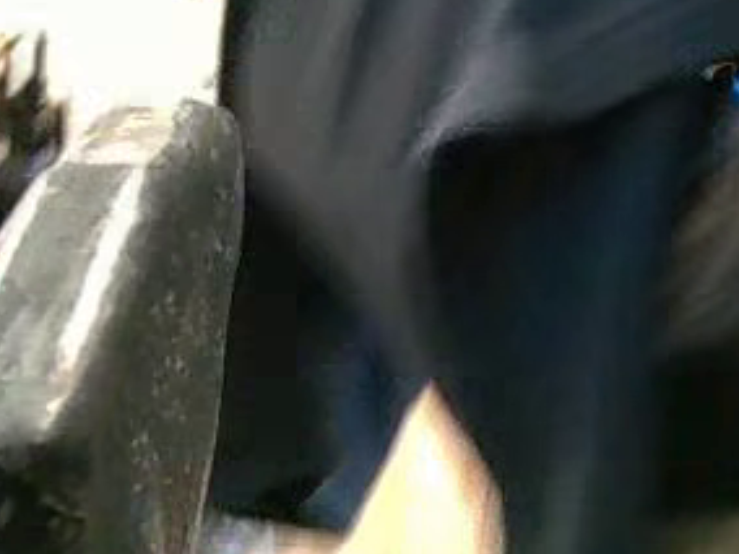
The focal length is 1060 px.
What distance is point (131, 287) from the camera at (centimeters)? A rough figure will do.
roughly 7 centimeters
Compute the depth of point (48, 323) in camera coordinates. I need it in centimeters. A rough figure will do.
roughly 6 centimeters
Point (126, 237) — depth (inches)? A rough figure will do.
roughly 3 inches
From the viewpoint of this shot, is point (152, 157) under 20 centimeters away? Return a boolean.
true
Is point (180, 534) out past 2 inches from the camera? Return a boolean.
true
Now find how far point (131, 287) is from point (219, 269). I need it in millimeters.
roughly 22 millimeters
